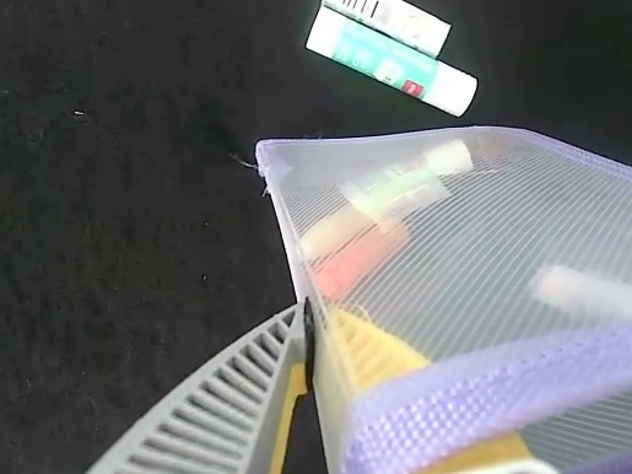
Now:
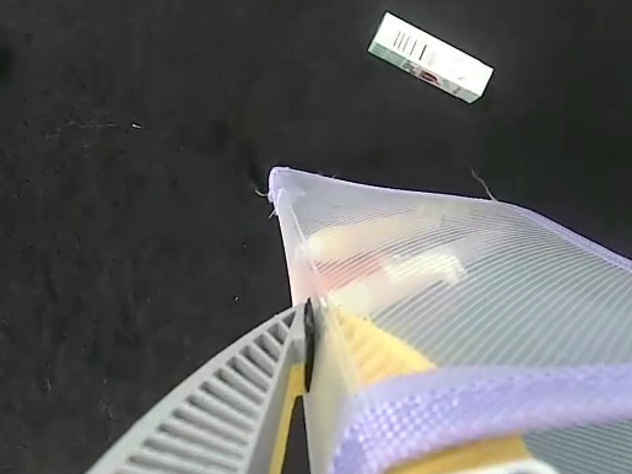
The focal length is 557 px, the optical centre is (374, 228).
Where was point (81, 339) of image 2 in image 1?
[54, 334]
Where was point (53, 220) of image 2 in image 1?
[11, 217]
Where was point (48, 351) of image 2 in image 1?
[23, 349]
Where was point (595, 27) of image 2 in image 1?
out of view
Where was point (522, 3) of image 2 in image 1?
out of view
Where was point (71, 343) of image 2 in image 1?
[45, 339]
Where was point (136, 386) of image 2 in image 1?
[116, 375]
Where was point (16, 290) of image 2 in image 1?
out of view
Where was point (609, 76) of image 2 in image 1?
[572, 14]
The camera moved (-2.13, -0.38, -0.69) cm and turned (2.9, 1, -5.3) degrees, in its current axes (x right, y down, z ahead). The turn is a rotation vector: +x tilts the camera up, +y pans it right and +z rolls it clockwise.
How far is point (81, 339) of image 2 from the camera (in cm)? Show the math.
In image 1: (54, 334)
Lens distortion: small
With the camera's turn undone = (54, 334) rotated by (-2.9, -1, 5.3) degrees = (28, 334)
Shift in x = 28 - 81 = -53 px
Pixels from centre = 28 - 374 = -346 px
Depth = (focal length * move right - pixels from centre * move ahead) / shift = (557 * (-2.13) - (-346) * (-0.69)) / (-53) = (-1186.41 - 238.74) / (-53) = -1425.15 / (-53) = 26.9 cm
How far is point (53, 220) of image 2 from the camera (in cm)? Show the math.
In image 1: (11, 217)
Lens distortion: small
With the camera's turn undone = (11, 217) rotated by (-2.9, -1, 5.3) degrees = (-1, 211)
Shift in x = -1 - 53 = -54 px
Pixels from centre = -1 - 374 = -375 px
Depth = (focal length * move right - pixels from centre * move ahead) / shift = (557 * (-2.13) - (-375) * (-0.69)) / (-54) = (-1186.41 - 258.75) / (-54) = -1445.16 / (-54) = 26.8 cm
